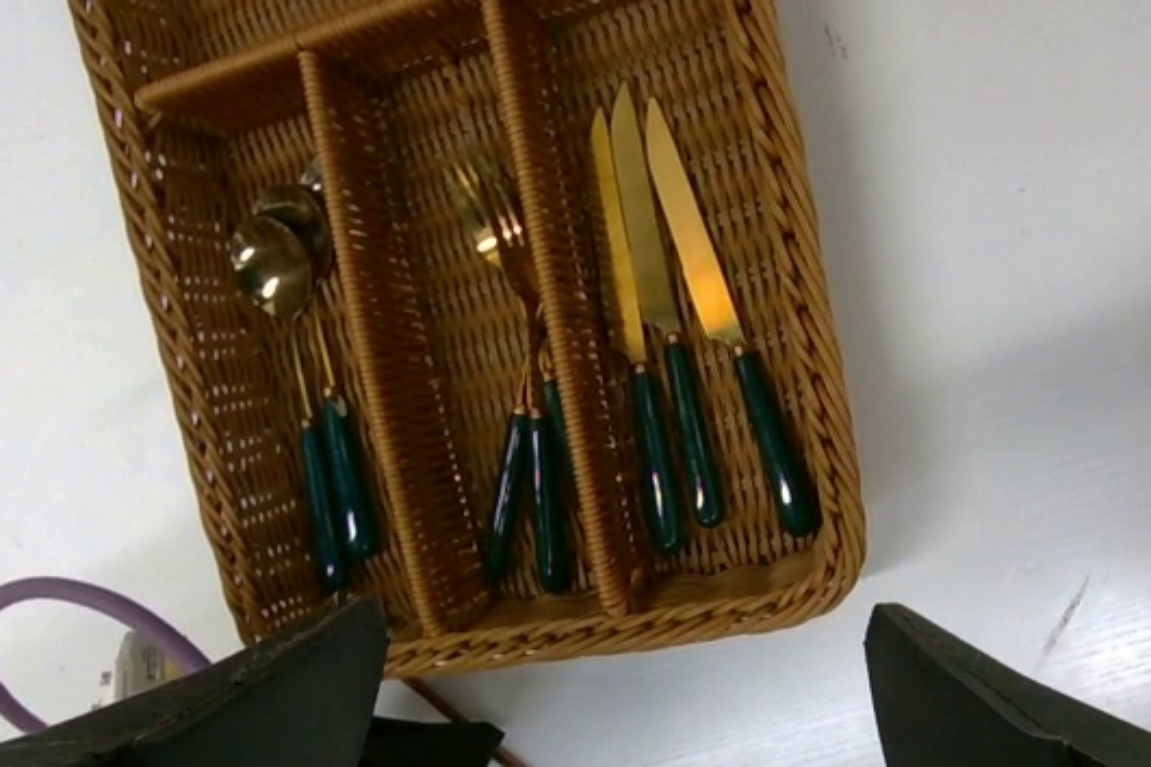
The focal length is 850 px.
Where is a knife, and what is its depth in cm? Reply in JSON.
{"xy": [787, 477], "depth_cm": 36.3}
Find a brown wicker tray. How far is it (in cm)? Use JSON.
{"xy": [217, 92], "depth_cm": 36.7}
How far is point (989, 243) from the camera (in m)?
0.35
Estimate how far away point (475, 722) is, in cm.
43.5
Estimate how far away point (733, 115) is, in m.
0.36
